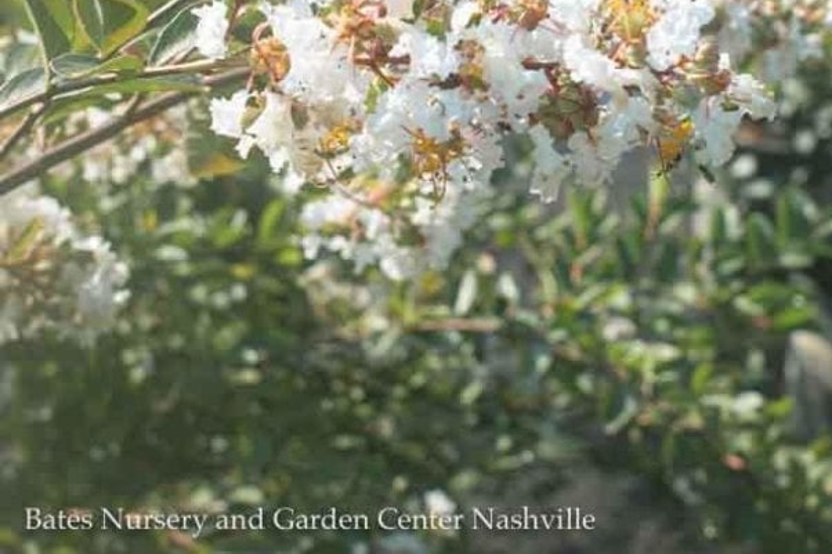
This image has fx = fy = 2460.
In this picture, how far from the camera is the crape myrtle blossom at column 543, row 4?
676mm
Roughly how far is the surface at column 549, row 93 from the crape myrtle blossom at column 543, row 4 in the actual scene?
24mm
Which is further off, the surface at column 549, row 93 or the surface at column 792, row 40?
the surface at column 792, row 40
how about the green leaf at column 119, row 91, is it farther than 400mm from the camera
yep
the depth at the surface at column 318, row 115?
677mm
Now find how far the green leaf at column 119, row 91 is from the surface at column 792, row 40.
332mm
